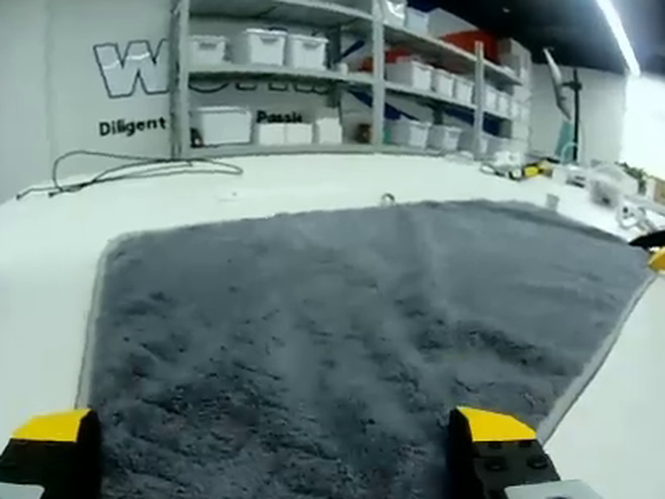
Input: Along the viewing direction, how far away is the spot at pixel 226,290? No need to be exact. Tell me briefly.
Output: 211 millimeters.
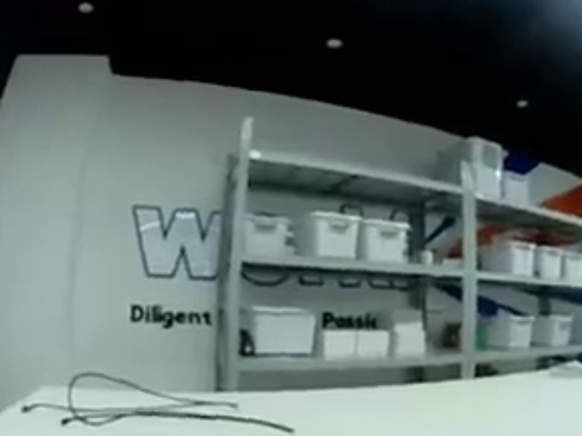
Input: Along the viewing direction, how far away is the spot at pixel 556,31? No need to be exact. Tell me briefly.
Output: 2390 millimeters.
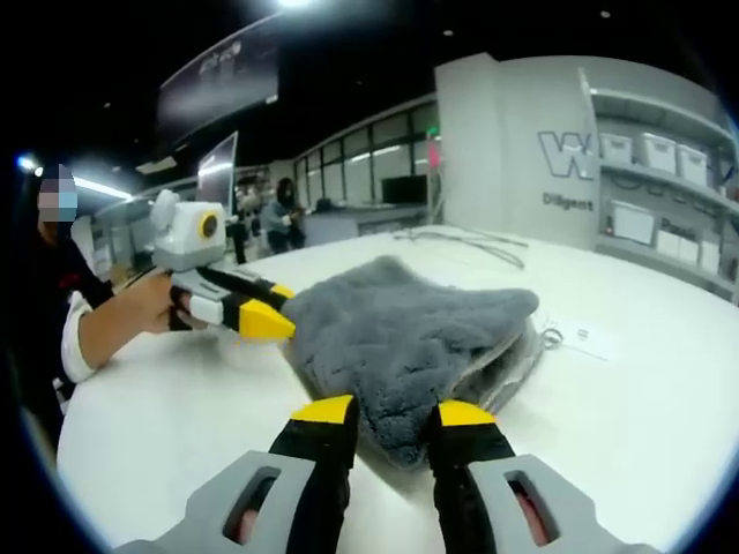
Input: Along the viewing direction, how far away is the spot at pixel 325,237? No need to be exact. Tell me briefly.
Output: 2488 millimeters.
